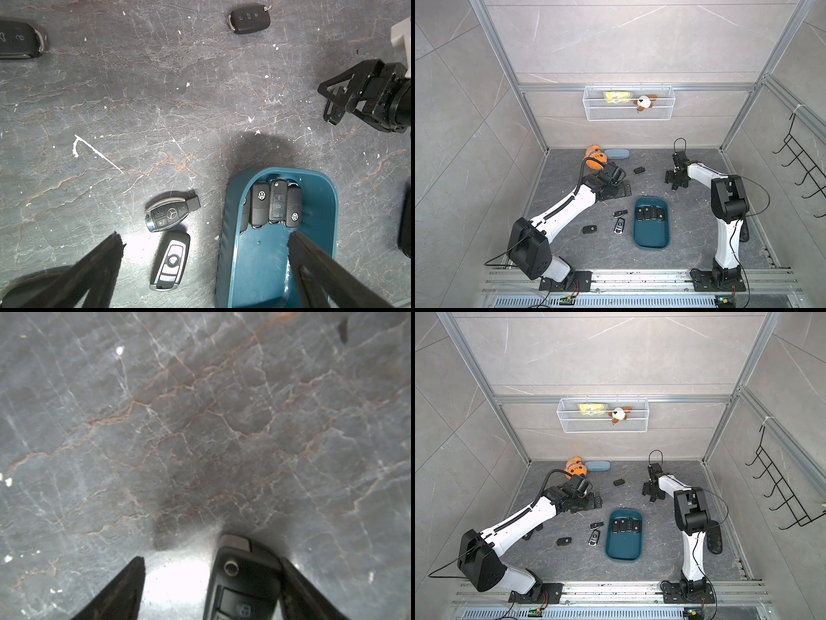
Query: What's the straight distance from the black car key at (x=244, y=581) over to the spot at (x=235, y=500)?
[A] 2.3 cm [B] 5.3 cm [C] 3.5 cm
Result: [C]
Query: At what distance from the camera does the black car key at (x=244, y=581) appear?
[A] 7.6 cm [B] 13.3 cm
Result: [A]
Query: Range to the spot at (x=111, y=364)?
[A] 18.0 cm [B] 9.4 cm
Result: [B]
